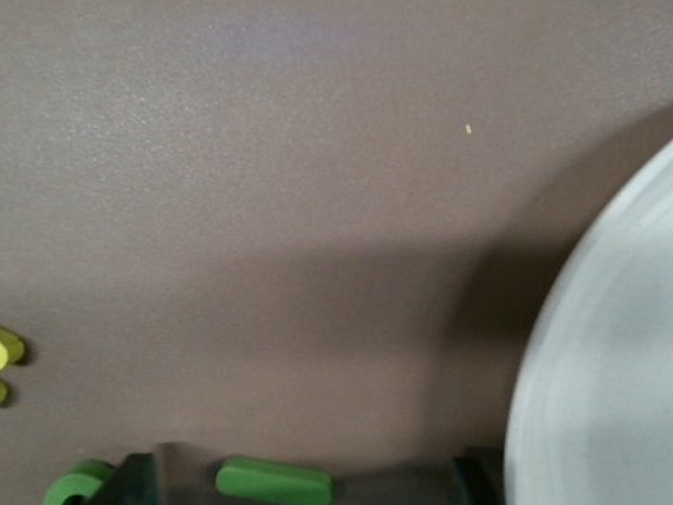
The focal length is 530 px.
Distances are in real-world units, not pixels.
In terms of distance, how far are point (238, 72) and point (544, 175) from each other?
0.282ft

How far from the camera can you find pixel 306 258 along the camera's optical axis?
147mm

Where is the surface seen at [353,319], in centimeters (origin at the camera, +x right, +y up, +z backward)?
(0.5, -1.9, -14.7)

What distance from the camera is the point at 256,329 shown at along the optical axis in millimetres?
149

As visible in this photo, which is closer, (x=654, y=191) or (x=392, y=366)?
(x=654, y=191)

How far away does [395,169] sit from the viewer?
0.14m

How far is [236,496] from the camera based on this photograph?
0.15 m

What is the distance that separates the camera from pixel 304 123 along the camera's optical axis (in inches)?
5.69

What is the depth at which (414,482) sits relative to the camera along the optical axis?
149mm

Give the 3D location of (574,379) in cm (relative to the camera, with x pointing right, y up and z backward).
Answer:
(6.2, -3.3, -13.7)

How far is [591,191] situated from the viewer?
14.1 cm

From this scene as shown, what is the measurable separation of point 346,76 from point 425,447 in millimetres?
105

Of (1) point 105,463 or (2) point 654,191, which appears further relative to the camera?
(1) point 105,463

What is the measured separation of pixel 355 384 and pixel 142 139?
0.293 feet

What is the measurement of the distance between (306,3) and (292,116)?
2.9 centimetres

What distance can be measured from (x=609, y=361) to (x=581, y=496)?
3.8 cm

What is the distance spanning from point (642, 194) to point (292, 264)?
8.8 centimetres

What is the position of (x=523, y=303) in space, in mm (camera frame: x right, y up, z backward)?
(51, -14, -144)

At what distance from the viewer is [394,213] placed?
0.14 m

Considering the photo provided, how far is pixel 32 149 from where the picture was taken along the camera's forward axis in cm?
14.8
